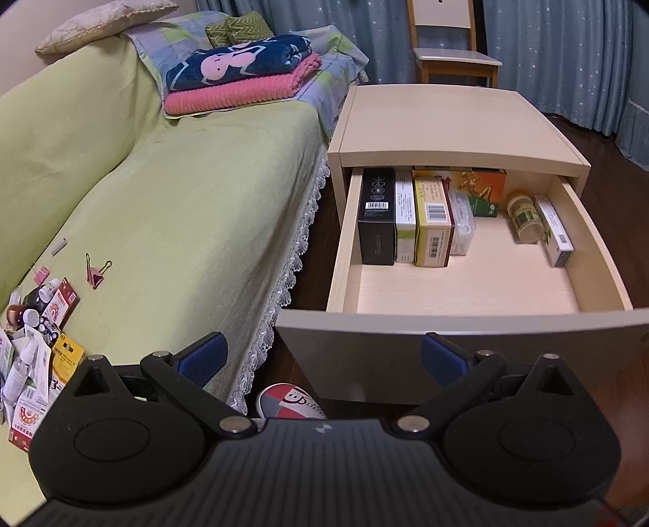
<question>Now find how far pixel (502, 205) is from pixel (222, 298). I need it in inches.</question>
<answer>17.5</answer>
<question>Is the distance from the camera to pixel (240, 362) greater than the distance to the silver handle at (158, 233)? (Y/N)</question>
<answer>not visible</answer>
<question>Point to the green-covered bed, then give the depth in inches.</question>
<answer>(170, 195), 19.3 inches</answer>
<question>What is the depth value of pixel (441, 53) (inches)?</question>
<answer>41.6</answer>
